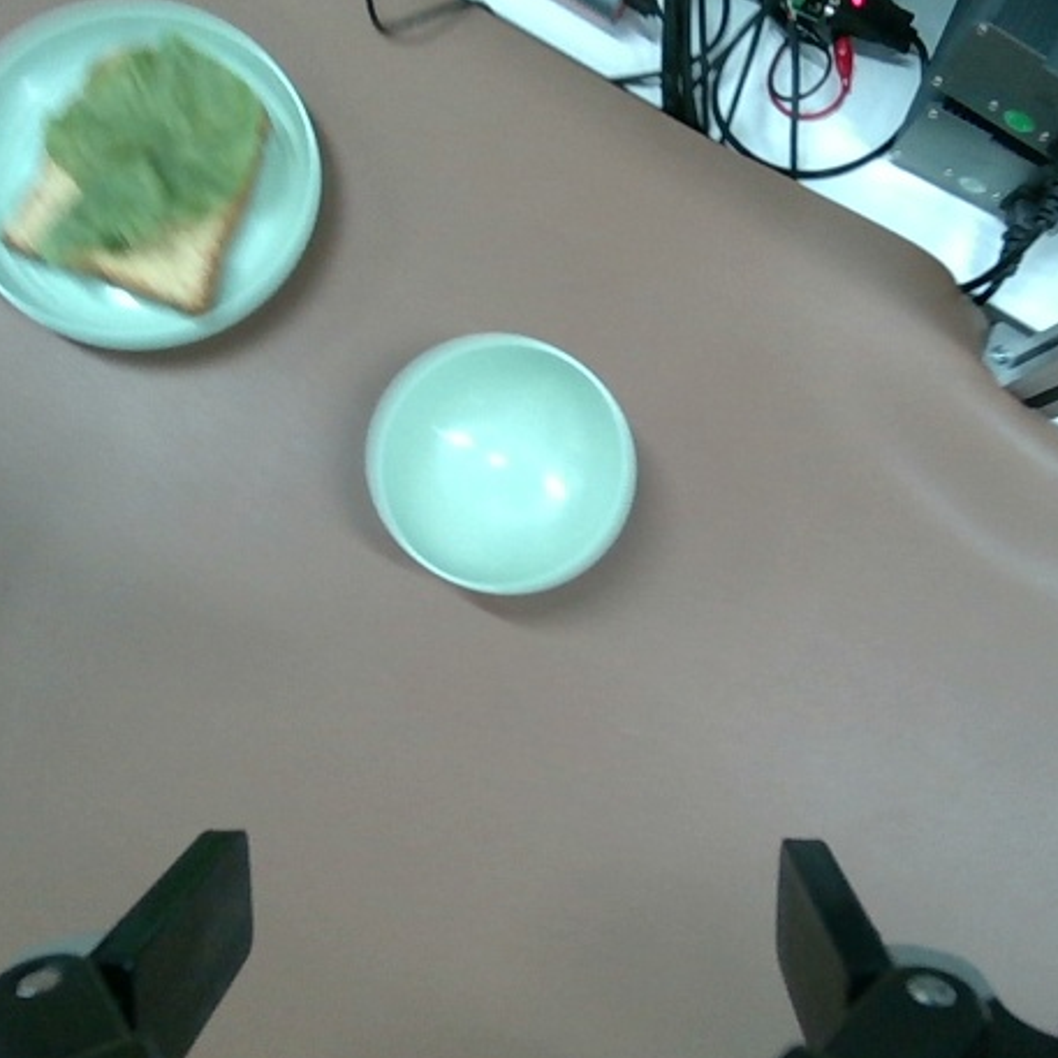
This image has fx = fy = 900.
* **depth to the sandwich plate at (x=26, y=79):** 50.5 centimeters
